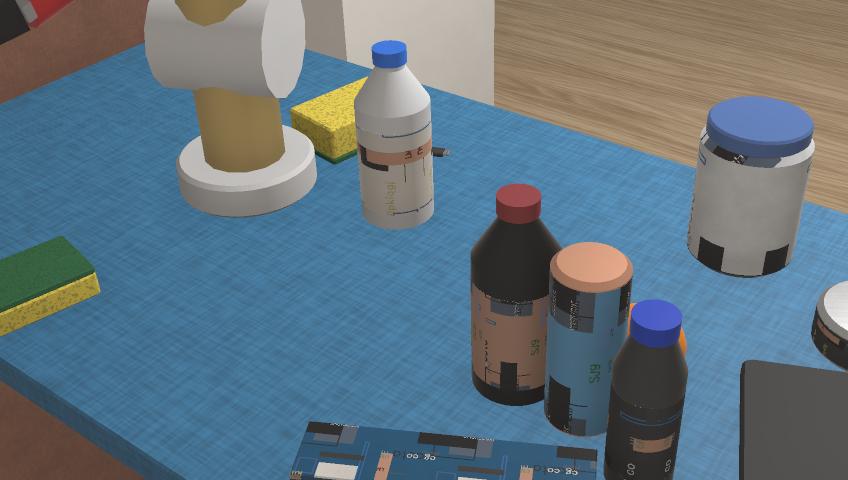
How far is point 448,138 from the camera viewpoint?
1.08 metres

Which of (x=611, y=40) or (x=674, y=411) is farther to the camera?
(x=611, y=40)

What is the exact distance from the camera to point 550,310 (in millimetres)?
675

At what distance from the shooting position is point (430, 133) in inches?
36.06

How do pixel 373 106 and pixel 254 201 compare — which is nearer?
pixel 373 106

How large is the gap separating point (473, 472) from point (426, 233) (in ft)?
1.09

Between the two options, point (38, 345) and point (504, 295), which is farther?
point (38, 345)

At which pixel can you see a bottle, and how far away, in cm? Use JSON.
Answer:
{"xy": [394, 142], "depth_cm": 89.1}

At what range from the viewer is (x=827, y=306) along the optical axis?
77.2cm

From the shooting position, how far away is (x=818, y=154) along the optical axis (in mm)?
2374

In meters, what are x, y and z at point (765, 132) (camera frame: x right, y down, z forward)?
(0.266, -0.084, 0.802)

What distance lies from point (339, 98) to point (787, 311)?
19.75 inches

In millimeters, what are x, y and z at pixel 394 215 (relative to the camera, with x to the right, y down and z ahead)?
(-27, -22, 933)

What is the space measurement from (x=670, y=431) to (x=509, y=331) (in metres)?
0.13

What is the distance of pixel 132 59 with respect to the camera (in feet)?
4.20

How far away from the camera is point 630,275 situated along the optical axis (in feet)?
2.14

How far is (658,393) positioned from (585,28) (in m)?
2.54

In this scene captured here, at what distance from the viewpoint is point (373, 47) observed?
879 millimetres
